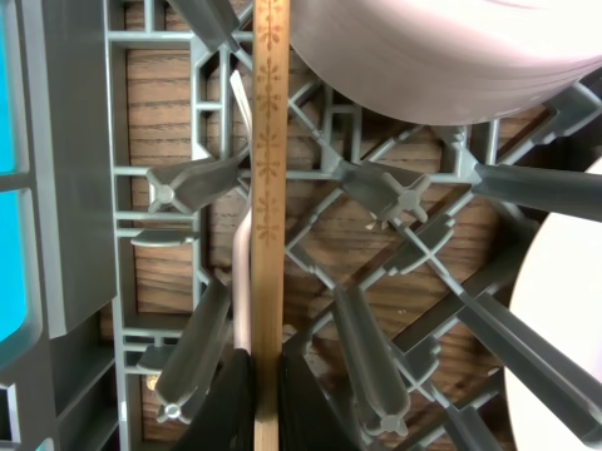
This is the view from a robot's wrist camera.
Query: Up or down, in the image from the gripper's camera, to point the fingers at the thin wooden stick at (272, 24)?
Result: The answer is up.
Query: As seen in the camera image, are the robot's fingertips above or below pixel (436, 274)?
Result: In the camera image, the robot's fingertips are below pixel (436, 274).
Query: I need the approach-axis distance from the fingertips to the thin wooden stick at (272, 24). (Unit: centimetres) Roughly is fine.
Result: The thin wooden stick at (272, 24): 2 cm.
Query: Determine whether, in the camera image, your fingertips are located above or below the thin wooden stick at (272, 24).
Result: The fingertips appear below the thin wooden stick at (272, 24) in the camera image.
